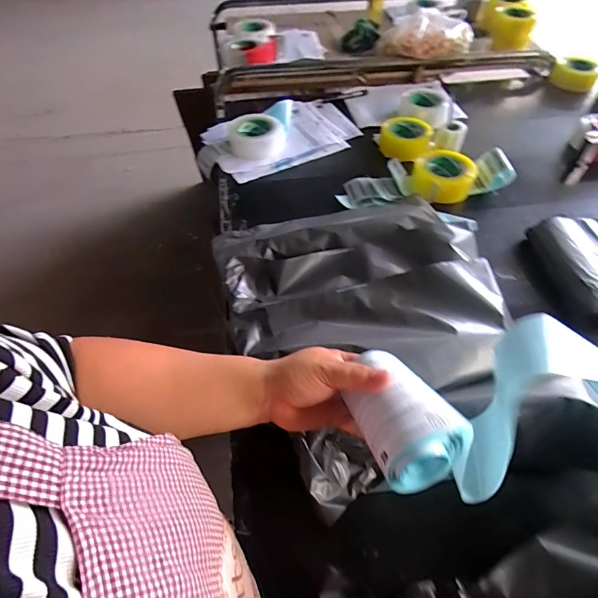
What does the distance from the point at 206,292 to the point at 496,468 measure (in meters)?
1.70

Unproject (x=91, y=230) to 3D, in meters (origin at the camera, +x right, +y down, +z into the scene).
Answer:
(-1.071, -0.353, 1.973)

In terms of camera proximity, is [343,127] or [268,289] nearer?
[268,289]

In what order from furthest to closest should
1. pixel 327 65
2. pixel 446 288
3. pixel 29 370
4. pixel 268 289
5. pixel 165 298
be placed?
pixel 165 298, pixel 327 65, pixel 268 289, pixel 446 288, pixel 29 370

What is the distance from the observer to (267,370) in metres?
0.36

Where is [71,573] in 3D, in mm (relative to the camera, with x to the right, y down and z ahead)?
(-107, 130, 180)

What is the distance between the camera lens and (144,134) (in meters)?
2.48

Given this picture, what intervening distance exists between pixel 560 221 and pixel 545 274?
118 mm

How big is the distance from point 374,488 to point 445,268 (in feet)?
1.07

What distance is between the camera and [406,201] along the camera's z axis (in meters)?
0.77

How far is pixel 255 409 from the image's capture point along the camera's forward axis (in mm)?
363

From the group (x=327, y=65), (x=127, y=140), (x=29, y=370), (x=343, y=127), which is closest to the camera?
(x=29, y=370)

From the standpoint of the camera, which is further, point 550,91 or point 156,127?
point 156,127

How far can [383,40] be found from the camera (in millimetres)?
1118

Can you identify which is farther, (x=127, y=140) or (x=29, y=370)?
(x=127, y=140)

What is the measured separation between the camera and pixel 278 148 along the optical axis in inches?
35.70

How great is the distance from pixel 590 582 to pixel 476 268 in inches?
15.39

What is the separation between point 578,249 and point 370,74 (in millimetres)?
751

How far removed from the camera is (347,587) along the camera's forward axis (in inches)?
15.56

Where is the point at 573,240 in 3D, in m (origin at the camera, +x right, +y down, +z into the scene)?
(0.490, -0.104, 0.682)

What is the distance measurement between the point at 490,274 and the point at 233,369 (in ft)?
1.41

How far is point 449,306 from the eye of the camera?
0.55 m

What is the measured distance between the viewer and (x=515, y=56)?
113.0 cm
